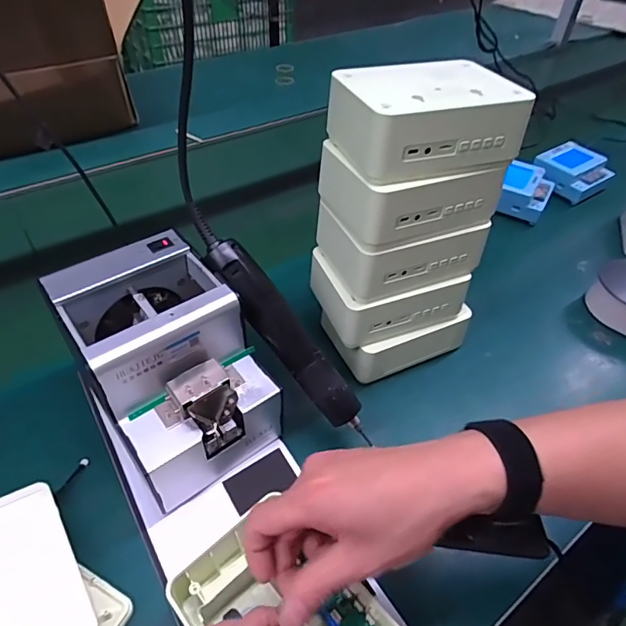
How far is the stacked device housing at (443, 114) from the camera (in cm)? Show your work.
Opposite edges: (326, 128), (532, 111)
Actual span: about 17.3 cm
Span in pixels = sqrt((532 - 326)^2 + (128 - 111)^2) = 207 px
Focal length: about 460 px
Distance = focal length * actual span / span in pixels = 460 * 17.3 / 207 = 38.4 cm
